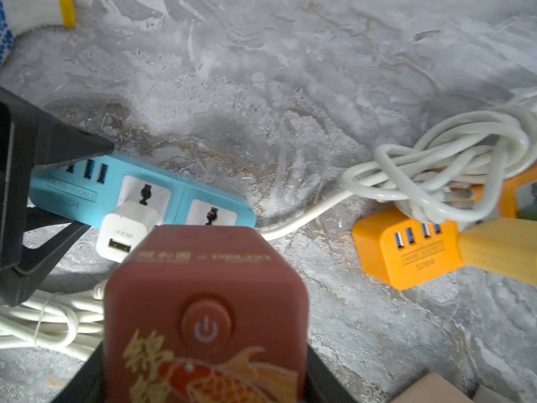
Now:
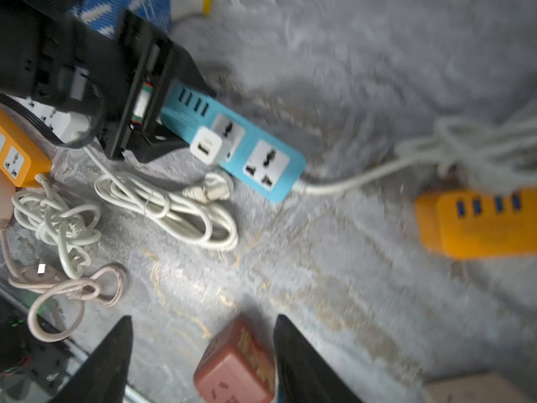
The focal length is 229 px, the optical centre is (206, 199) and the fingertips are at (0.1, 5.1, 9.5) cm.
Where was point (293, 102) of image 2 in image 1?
[216, 145]
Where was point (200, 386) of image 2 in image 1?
out of view
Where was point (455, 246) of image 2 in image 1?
[399, 277]
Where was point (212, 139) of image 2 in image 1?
[129, 228]
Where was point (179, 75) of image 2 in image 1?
[42, 159]
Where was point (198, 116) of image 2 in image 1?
[95, 183]
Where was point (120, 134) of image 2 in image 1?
out of view
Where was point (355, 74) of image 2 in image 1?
[277, 107]
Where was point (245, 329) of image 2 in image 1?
out of view
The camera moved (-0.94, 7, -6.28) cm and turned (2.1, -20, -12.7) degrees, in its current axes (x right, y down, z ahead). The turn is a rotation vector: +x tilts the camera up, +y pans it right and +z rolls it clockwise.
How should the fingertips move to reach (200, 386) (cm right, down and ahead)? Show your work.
In image 1: out of view, so can't triangulate
Depth: about 21.4 cm
Right of the camera: about -0.5 cm
Down from the camera: about 16.3 cm
Offset = (right, down, depth) - fingertips = (-0.5, 16.3, 21.4) - (0.1, 5.1, 9.5) = (-0.6, 11.2, 11.9) cm
Is that point where the fingertips would close? no
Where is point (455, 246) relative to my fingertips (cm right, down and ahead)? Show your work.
In image 1: (399, 277)
Lens distortion: small
Corrected for the turn = (399, 277) rotated by (-2.1, 20, 12.7) degrees = (569, 404)
Parallax in y = 404 - 246 = 158 px
Pixels from centre = 404 - 199 = 205 px
Depth = (focal length * move down - pixels from centre * move ahead) / parallax = (229 * 7 - 205 * (-6.28)) / 158 = (1603 - (-1287.4)) / 158 = 2890.4 / 158 = 18.3 cm
Right of the camera: about 20.1 cm
Down from the camera: about 3.5 cm
Offset = (right, down, depth) - fingertips = (20.1, 3.5, 18.3) - (0.1, 5.1, 9.5) = (20.0, -1.6, 8.8) cm
Is that point where the fingertips would close? no
